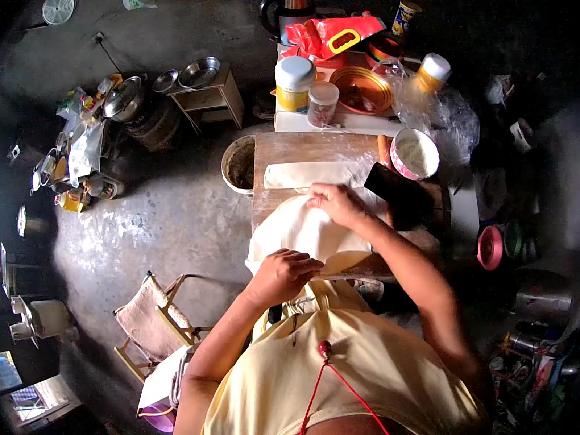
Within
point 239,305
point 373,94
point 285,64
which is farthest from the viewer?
point 373,94

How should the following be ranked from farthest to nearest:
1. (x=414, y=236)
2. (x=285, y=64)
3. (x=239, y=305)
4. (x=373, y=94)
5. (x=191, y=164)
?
(x=191, y=164) → (x=373, y=94) → (x=414, y=236) → (x=285, y=64) → (x=239, y=305)

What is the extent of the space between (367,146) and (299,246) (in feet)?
1.051

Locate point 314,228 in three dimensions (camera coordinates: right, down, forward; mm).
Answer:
(54, 24, 489)

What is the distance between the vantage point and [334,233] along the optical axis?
0.495m

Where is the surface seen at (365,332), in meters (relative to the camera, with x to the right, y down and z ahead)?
(0.100, 0.151, 0.254)

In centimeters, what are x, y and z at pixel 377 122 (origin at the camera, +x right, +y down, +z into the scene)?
(25.5, -27.8, 57.0)

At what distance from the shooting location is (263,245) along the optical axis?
1.669ft

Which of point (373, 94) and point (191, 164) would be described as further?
point (191, 164)

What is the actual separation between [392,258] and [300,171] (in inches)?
11.67

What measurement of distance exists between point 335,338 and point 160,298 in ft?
3.588

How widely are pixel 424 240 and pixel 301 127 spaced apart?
0.445m

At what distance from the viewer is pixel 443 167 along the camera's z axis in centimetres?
53.1

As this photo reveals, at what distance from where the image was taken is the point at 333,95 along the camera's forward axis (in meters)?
0.473

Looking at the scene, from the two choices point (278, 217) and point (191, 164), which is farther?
point (191, 164)

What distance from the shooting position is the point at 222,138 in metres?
1.505

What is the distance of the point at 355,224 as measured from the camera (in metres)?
0.398

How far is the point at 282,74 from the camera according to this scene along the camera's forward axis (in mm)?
461

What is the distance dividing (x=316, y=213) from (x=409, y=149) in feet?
1.048

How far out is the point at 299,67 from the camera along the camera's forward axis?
1.451ft

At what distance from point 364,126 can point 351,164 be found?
13.9 centimetres

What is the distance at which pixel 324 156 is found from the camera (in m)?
0.550

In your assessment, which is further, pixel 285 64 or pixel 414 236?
pixel 414 236
